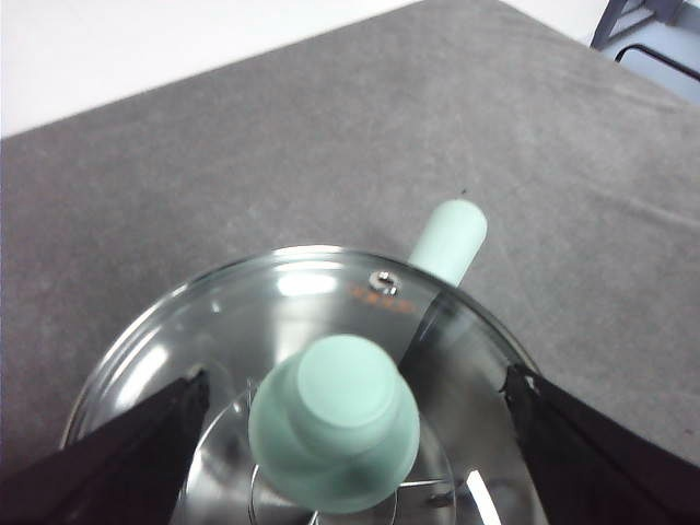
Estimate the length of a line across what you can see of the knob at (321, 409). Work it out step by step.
Actual size: about 4.5 cm
Edges: (290, 357), (379, 503)
Apparent size = sqrt((379 - 290)^2 + (503 - 357)^2) = 171 px
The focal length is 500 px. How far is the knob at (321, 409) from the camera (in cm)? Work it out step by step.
Depth = focal length * actual size / apparent size = 500 * 4.5 / 171 = 13.2 cm
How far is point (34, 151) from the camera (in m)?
0.42
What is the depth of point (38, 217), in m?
0.38
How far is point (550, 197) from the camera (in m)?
0.47
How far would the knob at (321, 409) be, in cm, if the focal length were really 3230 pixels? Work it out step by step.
Depth = focal length * actual size / apparent size = 3230 * 4.5 / 171 = 85.0 cm
